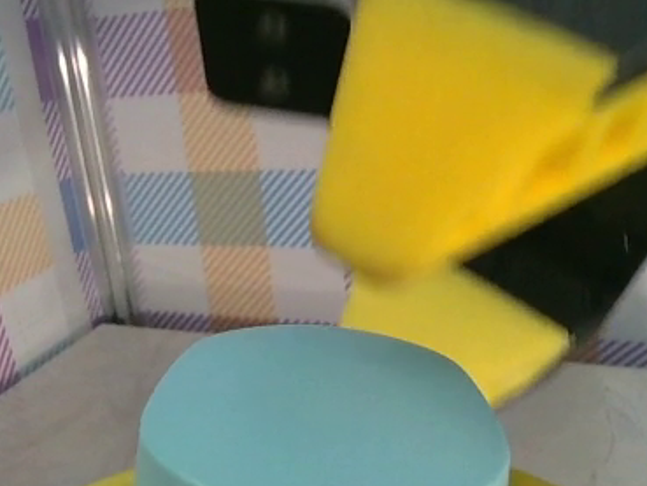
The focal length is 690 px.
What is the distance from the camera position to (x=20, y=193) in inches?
28.49

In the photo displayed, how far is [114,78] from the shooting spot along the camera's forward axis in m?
0.778

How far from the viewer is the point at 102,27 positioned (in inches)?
30.02

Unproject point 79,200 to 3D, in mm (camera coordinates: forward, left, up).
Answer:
(803, 286, 49)

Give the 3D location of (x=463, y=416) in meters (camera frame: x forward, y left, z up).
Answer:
(0.074, -0.015, -0.019)

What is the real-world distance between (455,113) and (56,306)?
2.527ft

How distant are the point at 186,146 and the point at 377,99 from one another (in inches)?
28.19

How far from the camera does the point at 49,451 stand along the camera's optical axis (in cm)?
55.8

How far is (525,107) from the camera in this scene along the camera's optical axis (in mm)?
79

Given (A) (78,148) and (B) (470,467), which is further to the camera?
(A) (78,148)

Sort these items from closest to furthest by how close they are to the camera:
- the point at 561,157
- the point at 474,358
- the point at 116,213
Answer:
the point at 561,157
the point at 474,358
the point at 116,213

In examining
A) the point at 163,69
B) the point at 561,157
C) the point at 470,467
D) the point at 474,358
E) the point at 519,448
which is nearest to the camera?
the point at 470,467

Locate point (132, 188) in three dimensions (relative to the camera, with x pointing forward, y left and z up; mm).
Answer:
(818, 228, 65)

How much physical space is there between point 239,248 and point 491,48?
727 mm

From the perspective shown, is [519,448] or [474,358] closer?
[474,358]

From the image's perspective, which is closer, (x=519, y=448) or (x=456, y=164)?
(x=456, y=164)

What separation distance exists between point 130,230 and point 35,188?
0.129 meters

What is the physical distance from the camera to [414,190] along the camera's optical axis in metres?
0.084

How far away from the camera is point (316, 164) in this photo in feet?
2.407

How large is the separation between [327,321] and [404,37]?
2.343 ft

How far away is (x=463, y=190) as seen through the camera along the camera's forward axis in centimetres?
8.2

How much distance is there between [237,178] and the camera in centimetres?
76.9
